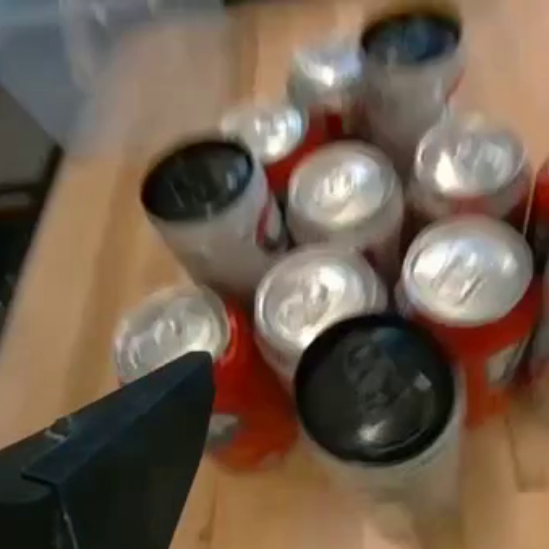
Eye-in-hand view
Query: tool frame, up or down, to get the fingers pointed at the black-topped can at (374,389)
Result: Down
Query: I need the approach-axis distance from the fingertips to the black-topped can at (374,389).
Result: About 5.6 centimeters
